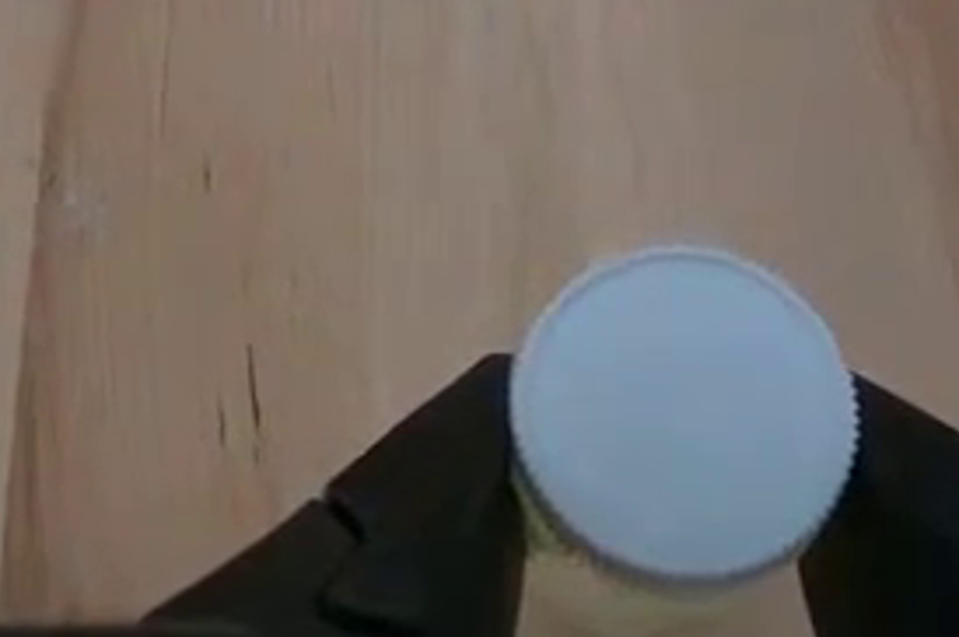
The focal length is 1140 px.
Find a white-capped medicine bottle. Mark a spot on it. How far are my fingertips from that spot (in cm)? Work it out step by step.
Where the fingertips would meet: at (673, 427), depth ≈ 11.0 cm
White-capped medicine bottle: at (684, 421), depth ≈ 8.4 cm
Ahead = object depth − fingertip depth = 8.4 − 11.0 = -2.6 cm
Right of the fingertips ≈ -0.2 cm
Down from the fingertips ≈ -0.5 cm
Total distance = √(ahead² + right² + down²) = √((-2.6)² + (-0.2)² + (-0.5)²) = 2.7 cm
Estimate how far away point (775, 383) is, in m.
0.085
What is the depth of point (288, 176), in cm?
16.1
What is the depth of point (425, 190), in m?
0.160
